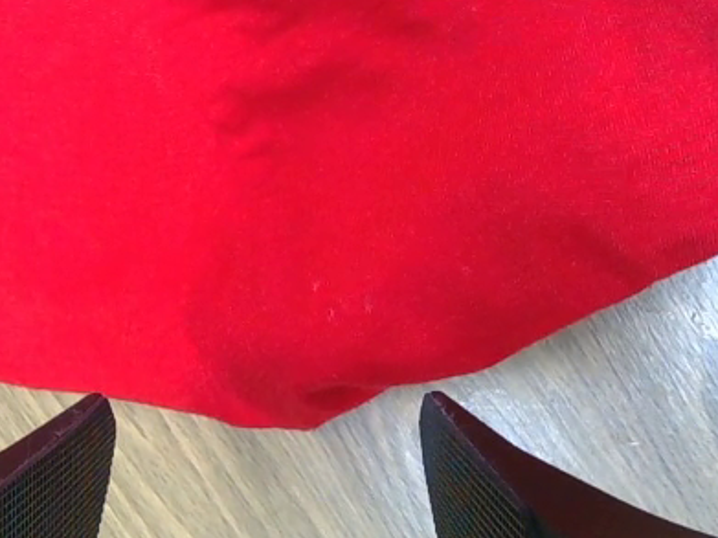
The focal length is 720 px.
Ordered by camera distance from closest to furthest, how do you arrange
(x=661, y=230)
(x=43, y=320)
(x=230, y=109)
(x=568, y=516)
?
1. (x=568, y=516)
2. (x=661, y=230)
3. (x=230, y=109)
4. (x=43, y=320)

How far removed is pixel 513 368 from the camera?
17.7 cm

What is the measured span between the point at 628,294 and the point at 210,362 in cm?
9.7

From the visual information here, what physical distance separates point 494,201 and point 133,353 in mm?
101

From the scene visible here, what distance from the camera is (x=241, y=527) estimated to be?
20.5 centimetres

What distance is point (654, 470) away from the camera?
17.5cm

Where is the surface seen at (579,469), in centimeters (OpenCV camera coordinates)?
(5.4, 4.9, 17.9)

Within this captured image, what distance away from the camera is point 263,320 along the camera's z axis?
0.553 feet

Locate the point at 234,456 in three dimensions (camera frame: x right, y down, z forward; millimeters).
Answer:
(-35, 53, 200)

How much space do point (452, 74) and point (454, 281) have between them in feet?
0.144

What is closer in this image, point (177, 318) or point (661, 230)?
point (661, 230)

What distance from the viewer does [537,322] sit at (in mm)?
158

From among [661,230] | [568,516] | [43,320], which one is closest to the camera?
[568,516]

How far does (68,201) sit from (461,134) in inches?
4.11

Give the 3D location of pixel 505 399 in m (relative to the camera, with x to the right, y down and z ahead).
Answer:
(0.036, 0.032, 0.179)

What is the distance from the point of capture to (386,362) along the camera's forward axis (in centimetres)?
16.2

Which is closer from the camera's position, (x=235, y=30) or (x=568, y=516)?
(x=568, y=516)

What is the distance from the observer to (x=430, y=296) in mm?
159

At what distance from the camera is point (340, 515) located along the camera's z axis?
0.197 metres

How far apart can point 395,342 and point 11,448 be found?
8.3 centimetres

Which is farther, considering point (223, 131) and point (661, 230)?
point (223, 131)

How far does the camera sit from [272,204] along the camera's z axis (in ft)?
0.562

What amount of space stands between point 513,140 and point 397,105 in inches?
1.03
